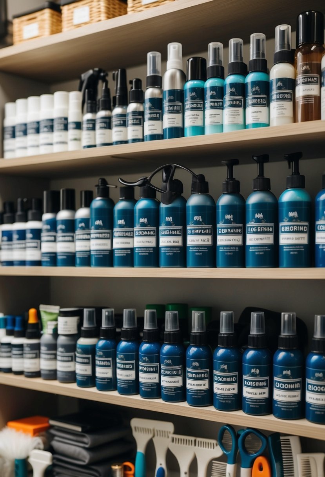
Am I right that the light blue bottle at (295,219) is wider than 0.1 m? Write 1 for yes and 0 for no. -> 0
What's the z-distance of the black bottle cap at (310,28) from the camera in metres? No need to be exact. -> 1.5 m.
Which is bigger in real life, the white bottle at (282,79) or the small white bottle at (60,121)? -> The white bottle.
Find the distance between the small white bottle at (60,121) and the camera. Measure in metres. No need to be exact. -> 1.8 m.
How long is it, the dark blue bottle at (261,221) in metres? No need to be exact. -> 0.2 m.
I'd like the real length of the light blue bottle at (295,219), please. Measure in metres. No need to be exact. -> 0.2 m.
